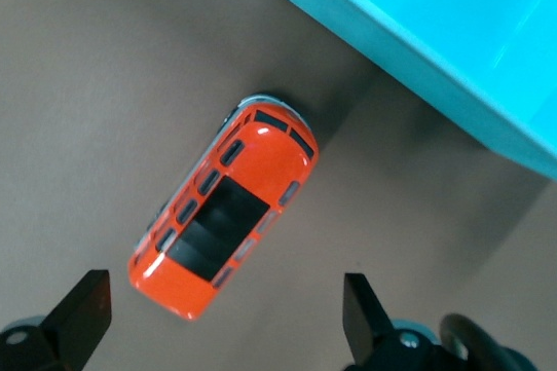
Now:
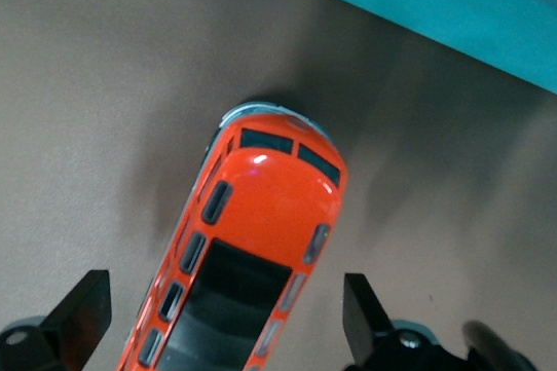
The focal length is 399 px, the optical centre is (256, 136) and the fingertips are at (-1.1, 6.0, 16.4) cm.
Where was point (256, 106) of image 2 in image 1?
[266, 98]
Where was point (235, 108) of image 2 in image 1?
[251, 96]
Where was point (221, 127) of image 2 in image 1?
[239, 107]
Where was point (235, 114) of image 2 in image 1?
[252, 100]
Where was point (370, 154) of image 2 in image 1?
[337, 150]
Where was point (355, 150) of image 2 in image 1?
[327, 145]
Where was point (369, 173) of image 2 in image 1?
[333, 163]
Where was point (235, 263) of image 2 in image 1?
[235, 194]
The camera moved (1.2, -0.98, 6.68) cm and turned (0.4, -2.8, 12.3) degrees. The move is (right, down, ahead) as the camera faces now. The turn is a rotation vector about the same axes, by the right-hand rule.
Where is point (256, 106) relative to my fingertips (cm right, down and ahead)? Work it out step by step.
In image 1: (266, 98)
Lens distortion: small
Corrected for the turn = (266, 98) rotated by (-0.4, 2.8, -12.3) degrees = (277, 97)
Parallax in x = 277 - 256 = 21 px
Pixels from centre = 277 - 256 = 21 px
Depth = (focal length × move right - pixels from centre × move ahead) / parallax = (399 × 1.2 - 21 × 6.68) / 21 = (478.8 - 140.28) / 21 = 338.52 / 21 = 16.1 cm
Right of the camera = (x - centre x) × depth / focal length = (256 - 256) × 16.1 / 399 = 0.0 cm
Down from the camera = (y - centre y) × depth / focal length = (106 - 136) × 16.1 / 399 = -1.2 cm
Offset = (right, down, depth) - fingertips = (0.0, -1.2, 16.1) - (-1.1, 6.0, 16.4) = (1.1, -7.2, -0.3) cm
Between the fingers? no
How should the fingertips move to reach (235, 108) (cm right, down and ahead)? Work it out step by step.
In image 1: (251, 96)
Lens distortion: small
Corrected for the turn = (251, 96) rotated by (-0.4, 2.8, -12.3) degrees = (262, 99)
Parallax in x = 262 - 235 = 27 px
Pixels from centre = 262 - 256 = 6 px
Depth = (focal length × move right - pixels from centre × move ahead) / parallax = (399 × 1.2 - 6 × 6.68) / 27 = (478.8 - 40.08) / 27 = 438.72 / 27 = 16.2 cm
Right of the camera = (x - centre x) × depth / focal length = (235 - 256) × 16.2 / 399 = -0.9 cm
Down from the camera = (y - centre y) × depth / focal length = (108 - 136) × 16.2 / 399 = -1.1 cm
Offset = (right, down, depth) - fingertips = (-0.9, -1.1, 16.2) - (-1.1, 6.0, 16.4) = (0.2, -7.1, -0.2) cm
Between the fingers? no
